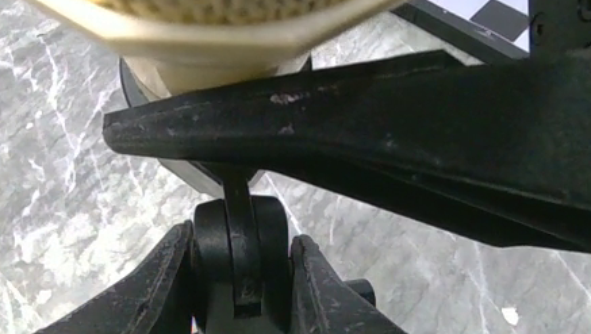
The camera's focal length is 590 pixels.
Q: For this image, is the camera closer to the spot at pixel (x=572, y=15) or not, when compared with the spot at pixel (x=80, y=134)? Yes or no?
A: yes
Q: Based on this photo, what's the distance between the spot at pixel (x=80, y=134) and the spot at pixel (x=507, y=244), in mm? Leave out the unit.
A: 308
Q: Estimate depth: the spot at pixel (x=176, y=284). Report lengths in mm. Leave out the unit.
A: 108
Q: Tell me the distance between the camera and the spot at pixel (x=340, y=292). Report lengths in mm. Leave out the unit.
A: 102
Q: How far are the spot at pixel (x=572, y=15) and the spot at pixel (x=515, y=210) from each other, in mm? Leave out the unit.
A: 46
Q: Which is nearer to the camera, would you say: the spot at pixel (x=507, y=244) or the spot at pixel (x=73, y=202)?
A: spot at pixel (x=507, y=244)
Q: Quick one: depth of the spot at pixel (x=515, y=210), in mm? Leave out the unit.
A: 82
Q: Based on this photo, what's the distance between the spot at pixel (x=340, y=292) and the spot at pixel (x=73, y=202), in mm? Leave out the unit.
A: 267
